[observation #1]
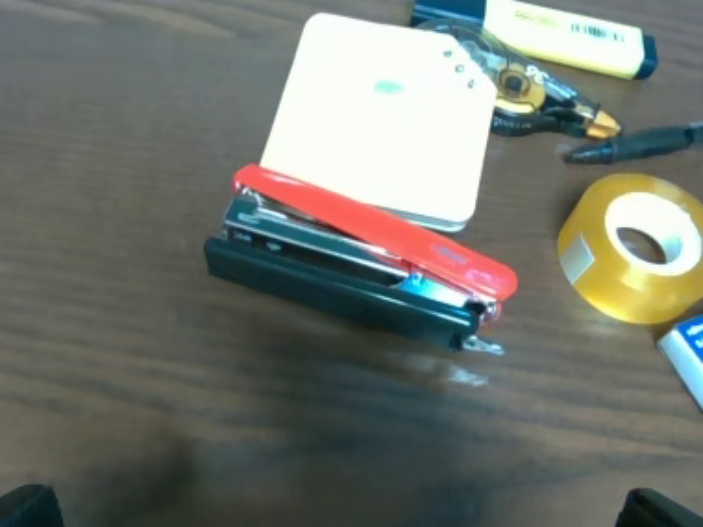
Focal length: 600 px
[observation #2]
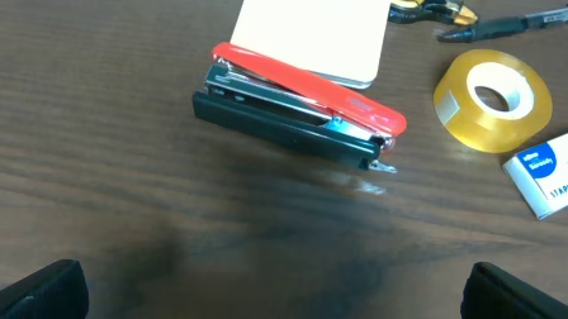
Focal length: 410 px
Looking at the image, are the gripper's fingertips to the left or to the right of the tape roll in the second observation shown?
left

